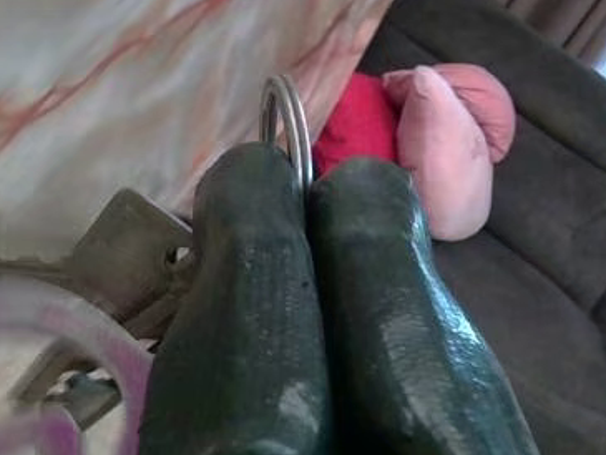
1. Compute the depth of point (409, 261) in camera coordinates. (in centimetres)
Close to 7.0 cm.
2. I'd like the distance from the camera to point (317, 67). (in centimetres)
That's 54.7 cm.
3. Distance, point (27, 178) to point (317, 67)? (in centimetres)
Around 35.3 cm.
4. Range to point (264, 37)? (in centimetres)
I'd say 38.1 cm.
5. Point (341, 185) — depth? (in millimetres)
86 mm, roughly.
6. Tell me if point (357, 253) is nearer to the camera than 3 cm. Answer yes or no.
no
